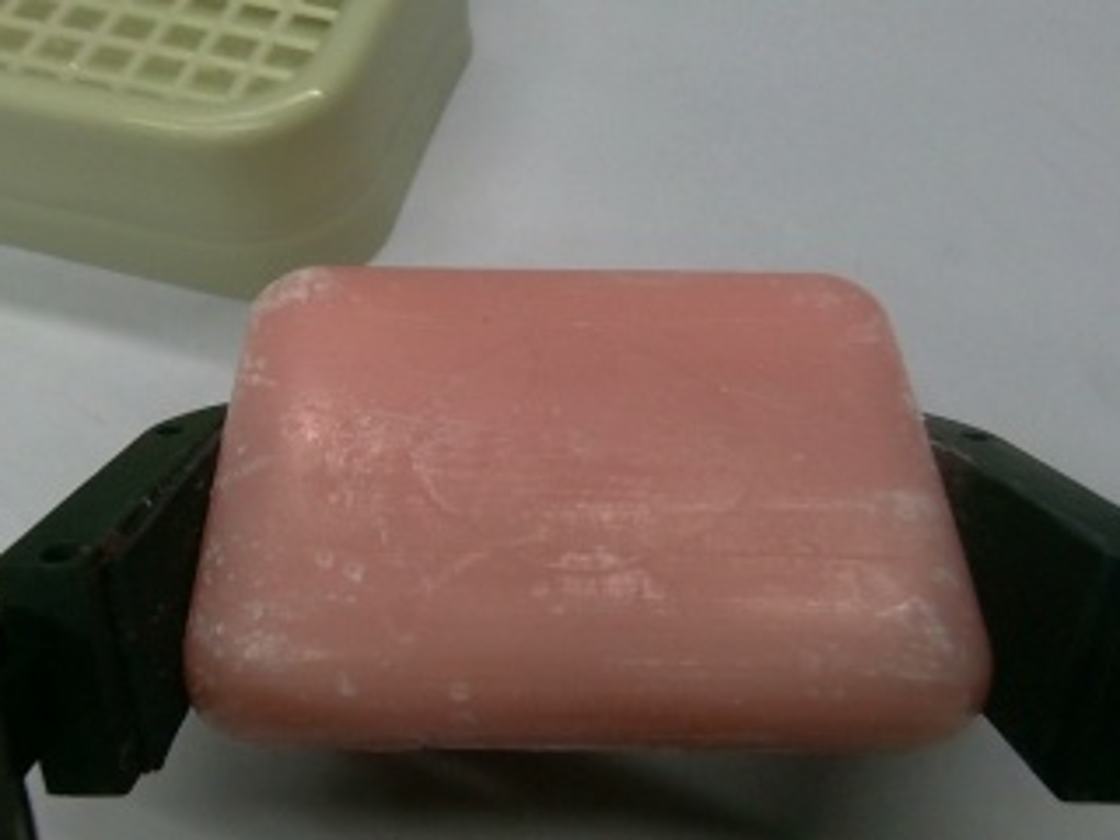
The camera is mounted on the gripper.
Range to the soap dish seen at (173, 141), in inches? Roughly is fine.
4 inches
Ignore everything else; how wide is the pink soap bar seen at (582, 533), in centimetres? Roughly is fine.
5 centimetres
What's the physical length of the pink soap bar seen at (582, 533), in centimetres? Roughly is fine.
7 centimetres
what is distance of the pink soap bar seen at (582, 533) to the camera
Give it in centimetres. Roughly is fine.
7 centimetres
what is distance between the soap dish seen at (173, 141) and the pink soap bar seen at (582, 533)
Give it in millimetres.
77 millimetres
